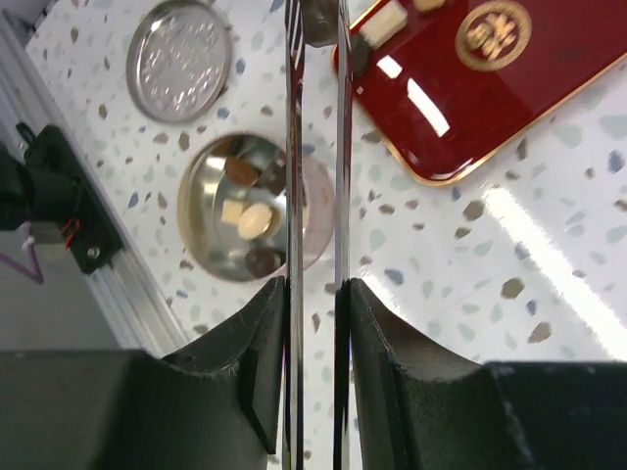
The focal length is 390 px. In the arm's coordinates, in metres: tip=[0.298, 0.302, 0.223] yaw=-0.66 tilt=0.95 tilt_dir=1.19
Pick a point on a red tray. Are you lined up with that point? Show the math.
Red tray: pixel (447, 100)
Going straight down, the gripper lands at: (403, 266)
Error right in the picture ≈ 0.039 m
Error up in the picture ≈ 0.143 m
Picture right, in the arm's axes = (cos(yaw), sin(yaw)) = (cos(-0.66), sin(-0.66)) = (0.790, -0.613)
Picture up, in the arm's axes = (-sin(yaw), cos(yaw)) = (0.613, 0.790)
Move = error right × picture right + error up × picture up = 0.039 × (0.790, -0.613) + 0.143 × (0.613, 0.790) = (0.118, 0.089) m
New position = tip + move = (0.298, 0.302) + (0.118, 0.089) = (0.416, 0.391) m
Distance to move = √(0.118² + 0.089²) = 0.148 m
Lined up (within 0.02 m)? 0.148 ≥ 0.02, so no
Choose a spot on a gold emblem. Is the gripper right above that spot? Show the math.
Gold emblem: pixel (493, 38)
Going straight down, the gripper lands at: (403, 266)
Error right in the picture ≈ 0.076 m
Error up in the picture ≈ 0.189 m
Picture right, in the arm's axes = (cos(yaw), sin(yaw)) = (cos(-0.66), sin(-0.66)) = (0.790, -0.613)
Picture up, in the arm's axes = (-sin(yaw), cos(yaw)) = (0.613, 0.790)
Move = error right × picture right + error up × picture up = 0.076 × (0.790, -0.613) + 0.189 × (0.613, 0.790) = (0.176, 0.103) m
New position = tip + move = (0.298, 0.302) + (0.176, 0.103) = (0.474, 0.405) m
Distance to move = √(0.176² + 0.103²) = 0.204 m
Lined up (within 0.02 m)? 0.204 ≥ 0.02, so no
